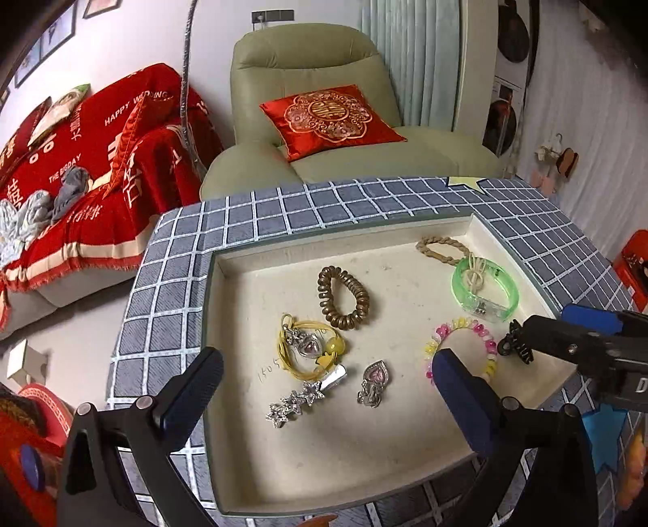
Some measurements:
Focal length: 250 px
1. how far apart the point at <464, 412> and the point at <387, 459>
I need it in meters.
Around 0.087 m.
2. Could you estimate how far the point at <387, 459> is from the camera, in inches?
Around 4.9 in.
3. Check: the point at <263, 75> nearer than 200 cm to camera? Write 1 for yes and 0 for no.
1
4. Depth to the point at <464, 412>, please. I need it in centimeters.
Around 7.1 cm.
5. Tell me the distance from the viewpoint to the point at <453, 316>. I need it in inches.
Around 7.7 in.
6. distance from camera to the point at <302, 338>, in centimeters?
Around 18.2 cm.
